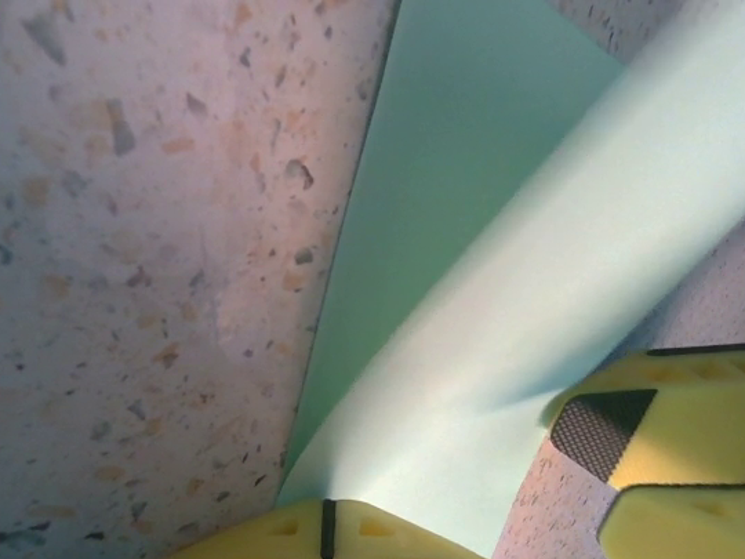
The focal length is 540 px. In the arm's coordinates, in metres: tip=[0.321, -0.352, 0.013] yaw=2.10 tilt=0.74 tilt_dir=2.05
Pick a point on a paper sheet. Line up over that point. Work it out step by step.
Paper sheet: at (433, 438)
Where the gripper would land: (319, 520)
Gap right in the image ≈ 0.029 m
Gap up in the image ≈ 0.003 m
Image right, in the arm's axes = (cos(yaw), sin(yaw)) = (cos(2.10), sin(2.10)) = (-0.505, 0.863)
Image up, in the arm's axes = (-sin(yaw), cos(yaw)) = (-0.863, -0.505)
Move = gap right × image right + gap up × image up = 0.029 × (-0.505, 0.863) + 0.003 × (-0.863, -0.505) = (-0.017, 0.024) m
Goal = tip + move = (0.321, -0.352) + (-0.017, 0.024) = (0.304, -0.328) m
Distance to move = √((-0.017)² + 0.024²) = 0.029 m
Lined up before moving (within 0.02 m)? 0.029 ≥ 0.02, so no
